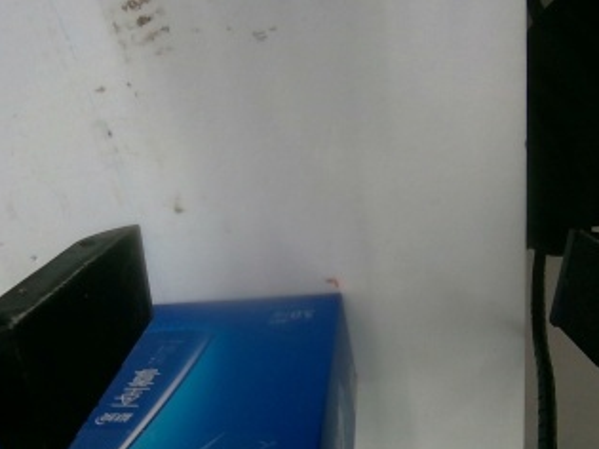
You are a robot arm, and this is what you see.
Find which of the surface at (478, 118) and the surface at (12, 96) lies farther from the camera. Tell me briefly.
The surface at (12, 96).
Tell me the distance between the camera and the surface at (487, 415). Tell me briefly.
36 cm.
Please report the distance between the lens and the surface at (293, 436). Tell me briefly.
Roughly 21 cm from the viewpoint.
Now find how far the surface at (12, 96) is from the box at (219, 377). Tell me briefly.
Looks like 26 cm.
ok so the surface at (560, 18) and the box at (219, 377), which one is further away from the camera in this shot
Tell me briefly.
The surface at (560, 18) is deeper.
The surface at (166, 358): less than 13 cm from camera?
no
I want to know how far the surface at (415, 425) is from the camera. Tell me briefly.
38 cm.
